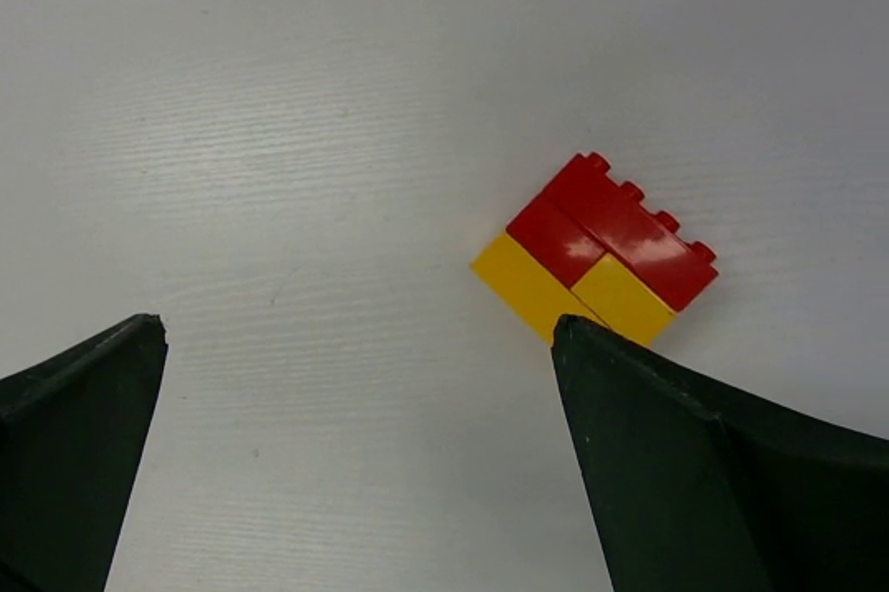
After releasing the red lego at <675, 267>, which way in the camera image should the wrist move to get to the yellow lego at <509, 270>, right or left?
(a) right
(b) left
(b)
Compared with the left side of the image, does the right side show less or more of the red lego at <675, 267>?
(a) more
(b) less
(a)
